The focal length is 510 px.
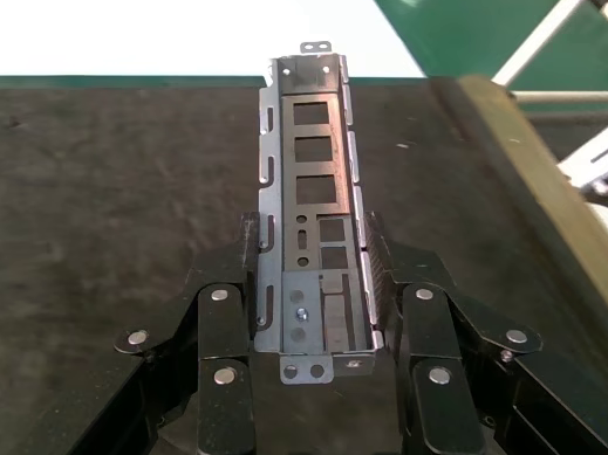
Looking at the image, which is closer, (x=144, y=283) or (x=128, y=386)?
(x=128, y=386)

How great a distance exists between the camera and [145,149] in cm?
23.7

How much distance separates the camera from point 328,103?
0.625 feet

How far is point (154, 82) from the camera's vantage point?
0.855 feet

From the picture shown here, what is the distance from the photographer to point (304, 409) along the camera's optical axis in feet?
0.666

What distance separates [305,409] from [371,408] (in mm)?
30

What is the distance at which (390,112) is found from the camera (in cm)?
32.0

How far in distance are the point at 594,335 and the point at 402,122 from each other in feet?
0.534

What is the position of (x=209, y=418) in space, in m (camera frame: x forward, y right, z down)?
(0.085, -0.016, 0.032)

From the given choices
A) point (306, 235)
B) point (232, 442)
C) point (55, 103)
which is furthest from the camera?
point (55, 103)

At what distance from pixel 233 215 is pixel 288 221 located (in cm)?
7.9

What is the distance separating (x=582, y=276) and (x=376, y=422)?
0.169 m

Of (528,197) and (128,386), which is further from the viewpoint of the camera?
(528,197)

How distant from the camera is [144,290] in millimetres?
203

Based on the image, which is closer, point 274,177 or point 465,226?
point 274,177

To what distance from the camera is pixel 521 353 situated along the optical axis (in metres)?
0.105

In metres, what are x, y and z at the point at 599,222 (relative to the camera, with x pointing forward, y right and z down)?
(0.330, 0.187, -0.003)

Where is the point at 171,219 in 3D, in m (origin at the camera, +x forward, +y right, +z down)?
(0.224, -0.059, -0.004)

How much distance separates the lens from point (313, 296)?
151 millimetres

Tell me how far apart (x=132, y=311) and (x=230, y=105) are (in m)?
0.126

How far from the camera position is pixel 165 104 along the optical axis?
0.254 metres

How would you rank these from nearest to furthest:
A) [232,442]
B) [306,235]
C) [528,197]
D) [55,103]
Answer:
1. [232,442]
2. [306,235]
3. [55,103]
4. [528,197]

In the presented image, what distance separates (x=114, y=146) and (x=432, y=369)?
0.610ft
